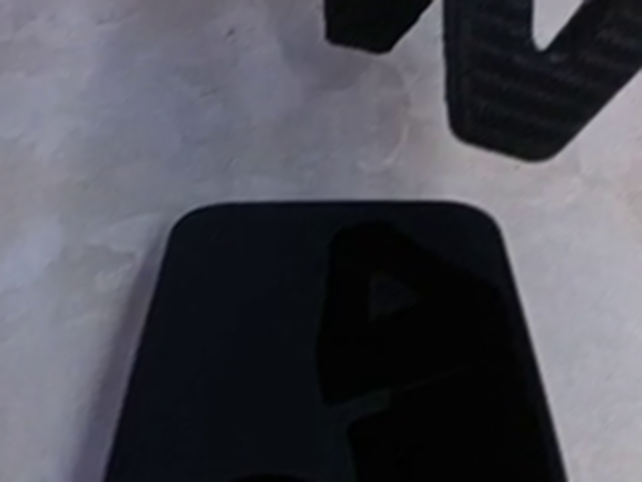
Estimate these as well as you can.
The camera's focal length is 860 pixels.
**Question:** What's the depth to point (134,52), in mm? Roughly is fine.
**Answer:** 238 mm.

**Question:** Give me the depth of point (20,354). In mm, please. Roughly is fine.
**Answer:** 193 mm.

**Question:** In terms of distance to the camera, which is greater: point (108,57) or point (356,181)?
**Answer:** Point (108,57).

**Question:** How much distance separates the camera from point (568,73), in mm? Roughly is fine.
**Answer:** 107 mm.

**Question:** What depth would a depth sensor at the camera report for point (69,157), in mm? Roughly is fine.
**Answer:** 222 mm.

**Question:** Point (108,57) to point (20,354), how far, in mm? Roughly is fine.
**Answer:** 92 mm.

